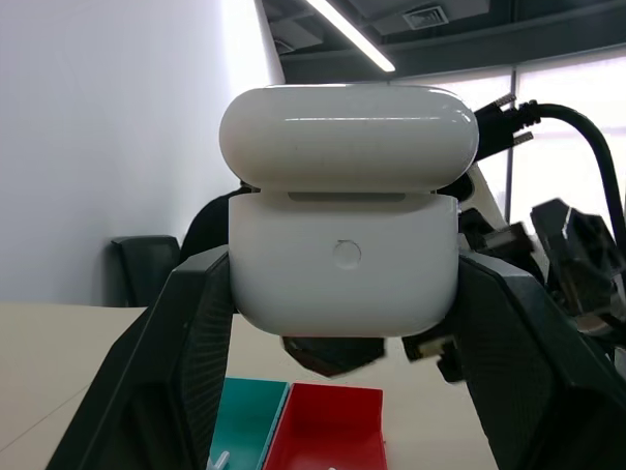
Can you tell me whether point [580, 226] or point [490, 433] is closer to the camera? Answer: Point [490, 433].
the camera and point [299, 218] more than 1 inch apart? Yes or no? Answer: Yes
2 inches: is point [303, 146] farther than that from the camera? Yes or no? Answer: Yes
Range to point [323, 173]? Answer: 3.0 inches or so.
